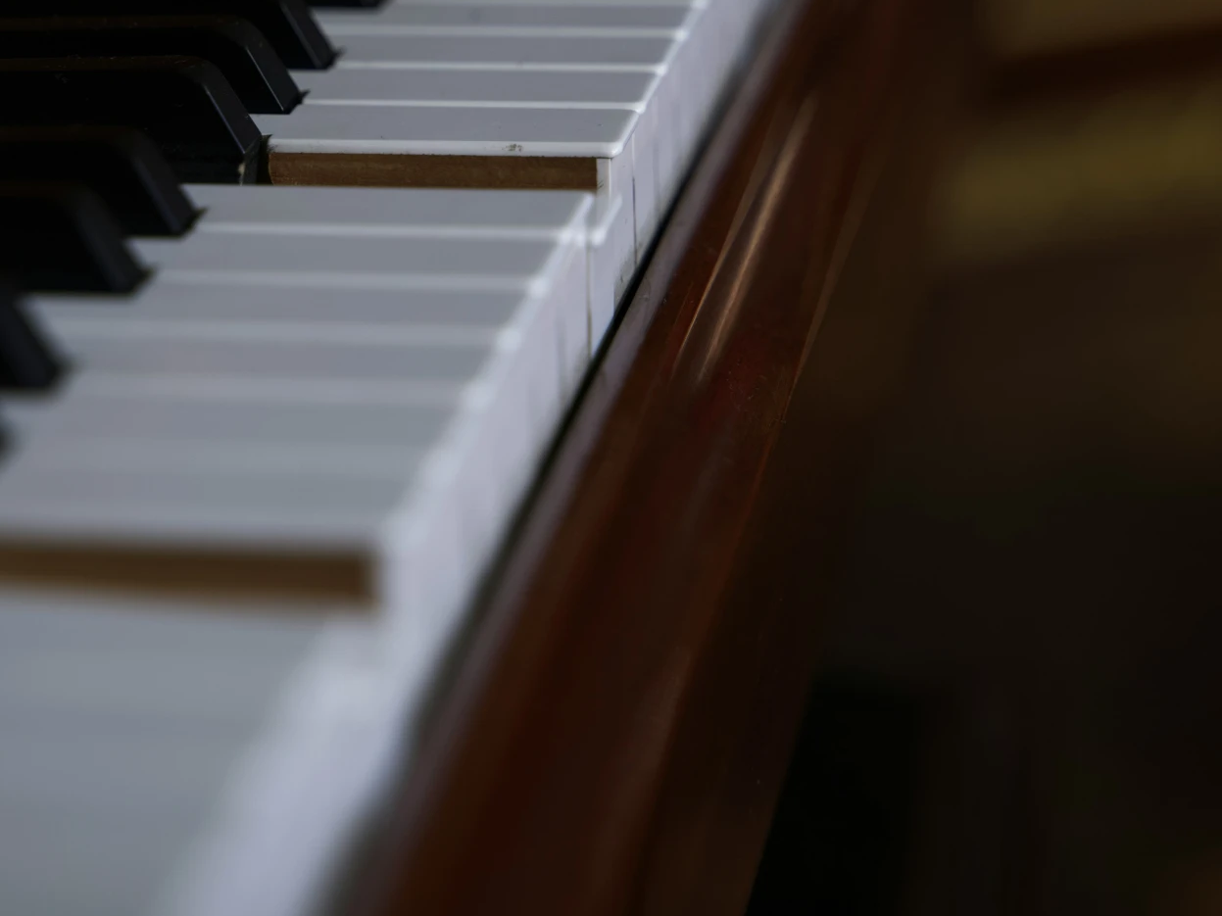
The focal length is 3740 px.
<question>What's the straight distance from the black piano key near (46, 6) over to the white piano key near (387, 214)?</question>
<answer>about 9.1 cm</answer>
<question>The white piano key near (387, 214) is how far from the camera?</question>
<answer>about 46.3 cm</answer>
